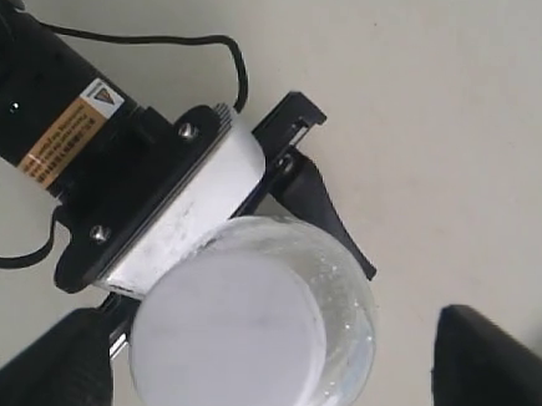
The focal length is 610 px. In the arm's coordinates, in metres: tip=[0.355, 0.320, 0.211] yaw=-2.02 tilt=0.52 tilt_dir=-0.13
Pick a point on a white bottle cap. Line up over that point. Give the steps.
White bottle cap: at (226, 348)
Spot straight below the gripper: (276, 352)
Offset right in the picture ~ -0.010 m
Offset up in the picture ~ 0.001 m
Picture right, in the arm's axes = (cos(yaw), sin(yaw)) = (cos(-2.02), sin(-2.02)) = (-0.434, -0.901)
Picture up, in the arm's axes = (-sin(yaw), cos(yaw)) = (0.901, -0.434)
Move = offset right * picture right + offset up * picture up = -0.010 * (-0.434, -0.901) + 0.001 * (0.901, -0.434) = (0.005, 0.009) m
Target = tip + move = (0.355, 0.320) + (0.005, 0.009) = (0.360, 0.329) m
Length of the move = sqrt(0.005**2 + 0.009**2) = 0.010 m
Lined up to begin with (within 0.02 m)? 0.010 < 0.02, so yes
